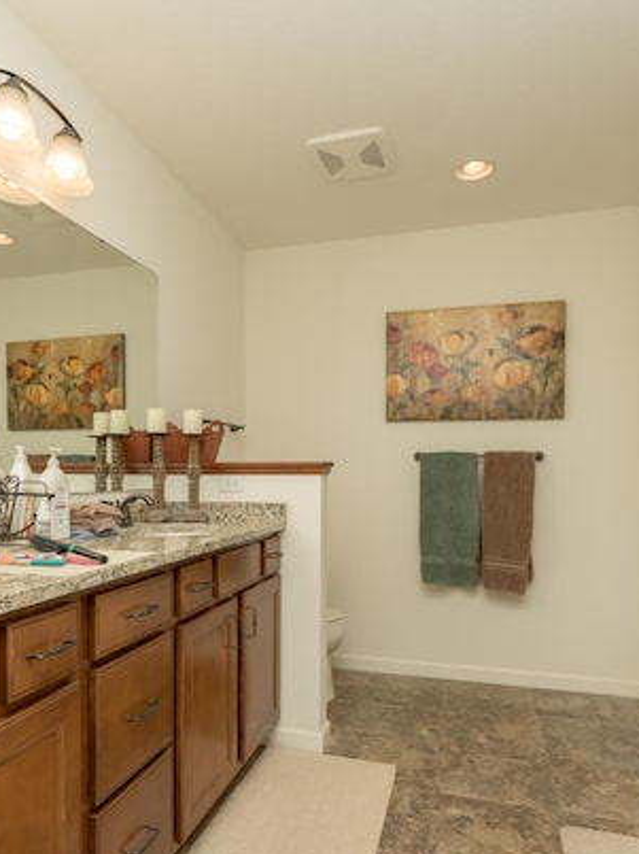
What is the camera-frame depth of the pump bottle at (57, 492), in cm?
170.4
